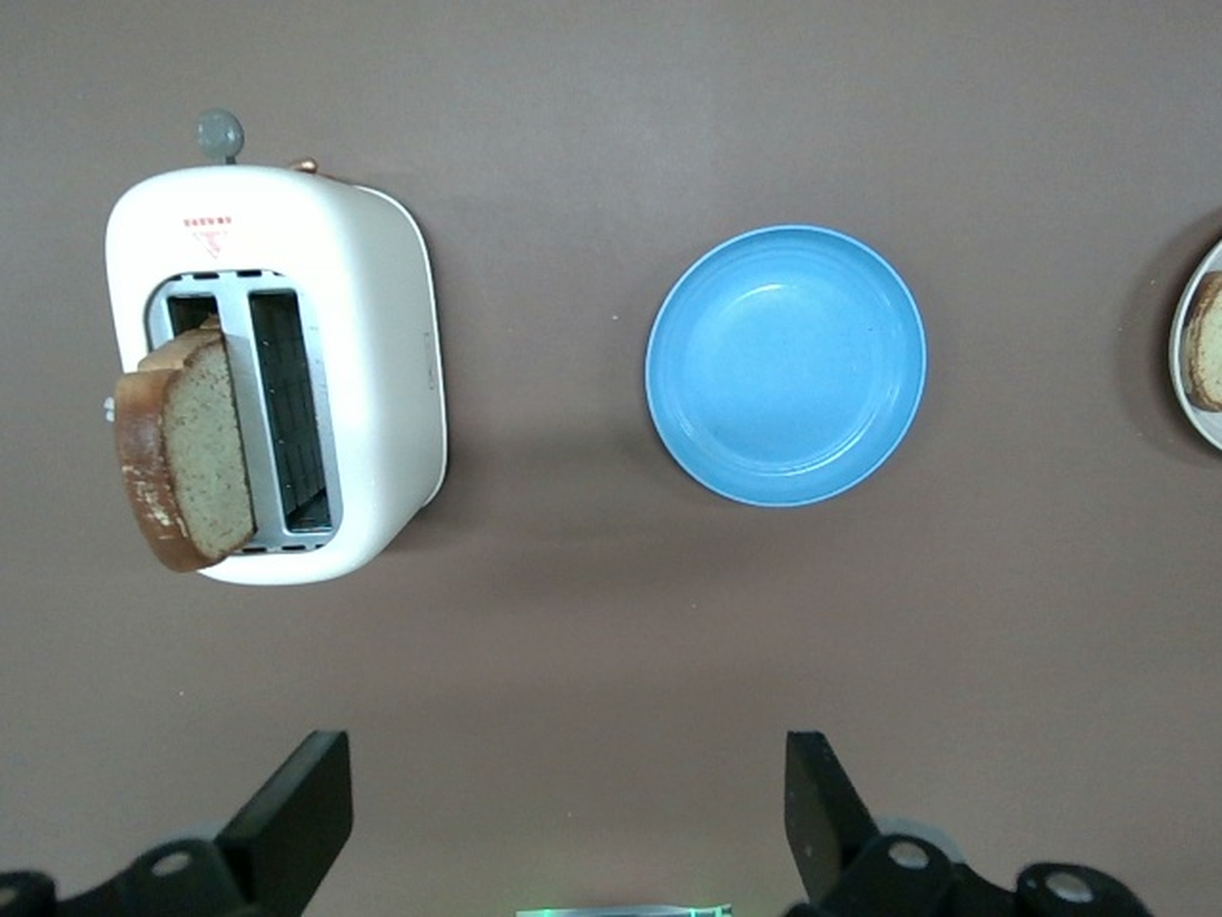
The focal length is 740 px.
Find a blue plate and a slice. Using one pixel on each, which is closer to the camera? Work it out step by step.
Blue plate: at (787, 342), depth ≈ 53.3 cm
Slice: at (176, 411), depth ≈ 32.9 cm
Compare the depths: 32.9 < 53.3
Answer: slice
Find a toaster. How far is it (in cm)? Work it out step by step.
Pixel: (308, 262)
Edge pixels: (255, 167), (310, 582)
Size in pixels = sqrt((310 - 255)^2 + (582 - 167)^2) = 419 px
Actual size ≈ 21.6 cm
Depth = focal length * actual size / size in pixels = 740 * 21.6 / 419 = 38.1 cm
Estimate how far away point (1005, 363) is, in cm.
54.2
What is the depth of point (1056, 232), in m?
0.52
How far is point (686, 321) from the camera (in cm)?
52.4
